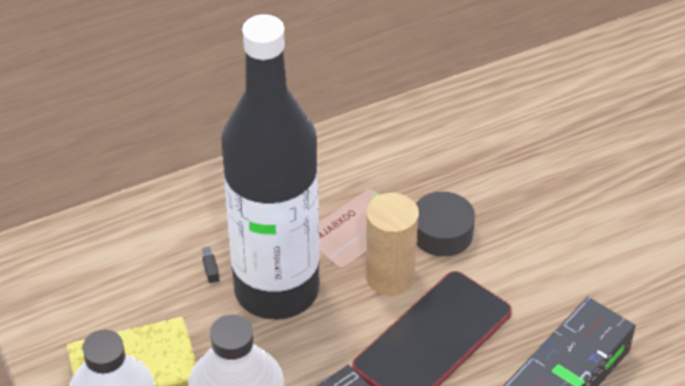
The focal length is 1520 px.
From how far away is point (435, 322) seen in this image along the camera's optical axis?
51.31 inches

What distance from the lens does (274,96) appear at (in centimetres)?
115.0

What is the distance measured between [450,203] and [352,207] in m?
0.093

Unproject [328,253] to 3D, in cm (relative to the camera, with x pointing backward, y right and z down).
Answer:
(-136.4, -1.2, 5.4)

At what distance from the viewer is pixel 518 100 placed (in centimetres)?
149.7

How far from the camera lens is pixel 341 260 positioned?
1.359 meters

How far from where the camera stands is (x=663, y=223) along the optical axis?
1.389 m

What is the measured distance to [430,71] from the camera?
285.3cm

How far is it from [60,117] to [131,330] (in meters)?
1.560

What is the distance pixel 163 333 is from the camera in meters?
1.273

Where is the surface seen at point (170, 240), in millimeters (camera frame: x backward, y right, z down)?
(-1376, -156, 43)

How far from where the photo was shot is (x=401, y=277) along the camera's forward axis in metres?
1.317

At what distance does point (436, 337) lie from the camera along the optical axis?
4.241ft

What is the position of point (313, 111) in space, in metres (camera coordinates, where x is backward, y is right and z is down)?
(-2.783, -0.052, -0.149)
